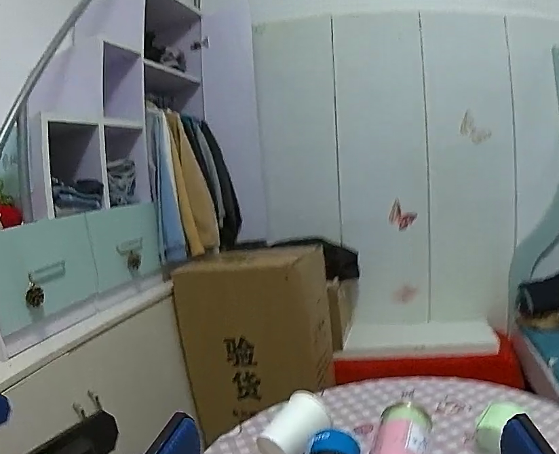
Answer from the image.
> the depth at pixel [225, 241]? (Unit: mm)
1805
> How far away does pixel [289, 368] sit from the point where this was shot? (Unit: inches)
48.9
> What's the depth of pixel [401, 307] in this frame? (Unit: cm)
182.5
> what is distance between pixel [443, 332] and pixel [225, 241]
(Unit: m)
1.006
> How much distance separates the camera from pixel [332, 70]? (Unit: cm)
181.6
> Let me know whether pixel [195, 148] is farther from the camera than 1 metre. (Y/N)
Y
